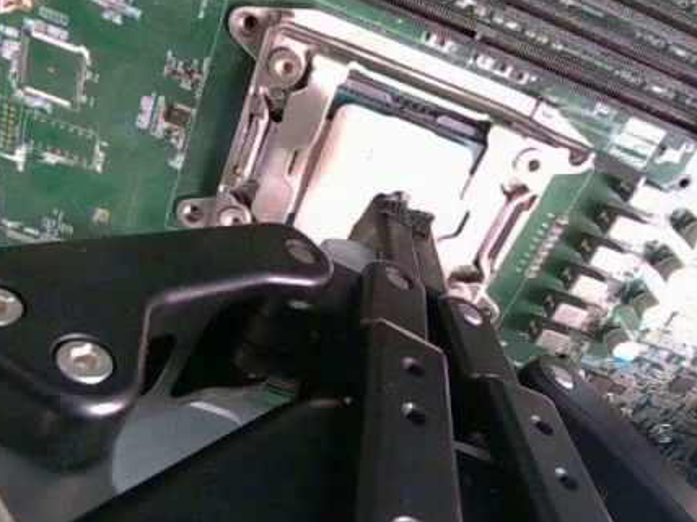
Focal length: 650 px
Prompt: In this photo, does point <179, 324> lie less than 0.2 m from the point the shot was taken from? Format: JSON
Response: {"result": true}

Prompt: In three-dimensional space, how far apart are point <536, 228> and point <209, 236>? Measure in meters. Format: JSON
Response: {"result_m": 0.114}

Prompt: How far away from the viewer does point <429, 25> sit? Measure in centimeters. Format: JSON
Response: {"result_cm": 15.8}

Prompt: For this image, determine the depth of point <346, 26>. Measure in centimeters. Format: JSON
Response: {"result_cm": 16.1}

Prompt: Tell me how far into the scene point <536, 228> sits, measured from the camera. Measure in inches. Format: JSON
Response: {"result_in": 7.4}

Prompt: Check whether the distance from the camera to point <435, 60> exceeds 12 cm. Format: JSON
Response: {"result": true}

